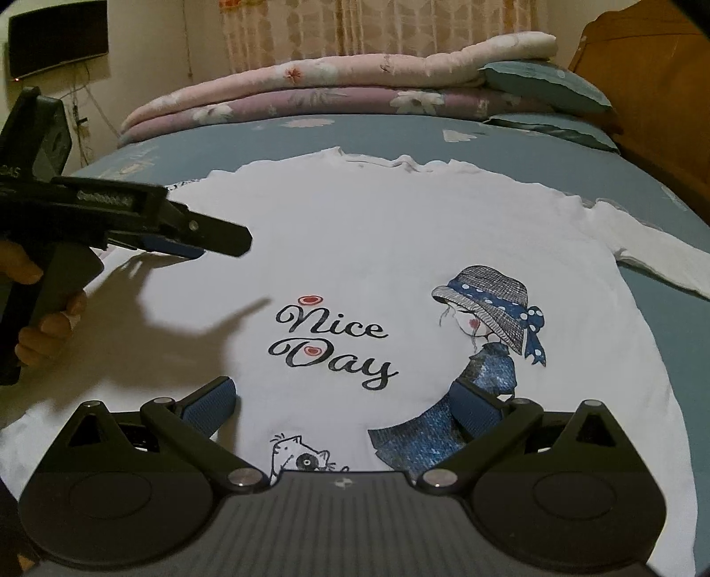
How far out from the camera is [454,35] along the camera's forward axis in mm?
1605

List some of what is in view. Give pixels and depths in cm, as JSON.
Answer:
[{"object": "white shirt", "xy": [399, 248], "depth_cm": 23.8}]

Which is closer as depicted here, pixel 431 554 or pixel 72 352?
pixel 431 554

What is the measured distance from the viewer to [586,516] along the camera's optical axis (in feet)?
0.114

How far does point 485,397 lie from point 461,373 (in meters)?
0.050

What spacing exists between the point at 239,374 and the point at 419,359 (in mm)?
90

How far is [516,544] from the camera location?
0.035 m

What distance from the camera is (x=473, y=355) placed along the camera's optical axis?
158 millimetres

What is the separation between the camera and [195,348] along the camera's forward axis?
0.173 metres

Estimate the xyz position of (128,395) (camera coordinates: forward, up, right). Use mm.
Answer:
(147, -50, -119)

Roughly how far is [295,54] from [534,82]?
2.072 metres

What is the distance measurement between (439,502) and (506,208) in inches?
12.07

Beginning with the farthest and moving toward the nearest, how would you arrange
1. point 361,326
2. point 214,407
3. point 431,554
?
point 361,326, point 214,407, point 431,554

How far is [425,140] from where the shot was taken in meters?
0.532

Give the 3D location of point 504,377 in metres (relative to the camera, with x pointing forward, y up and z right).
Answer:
(0.145, -0.036, 0.077)

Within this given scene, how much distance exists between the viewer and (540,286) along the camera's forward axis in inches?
7.51

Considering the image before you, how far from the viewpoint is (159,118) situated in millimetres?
1108

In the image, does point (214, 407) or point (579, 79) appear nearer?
point (214, 407)
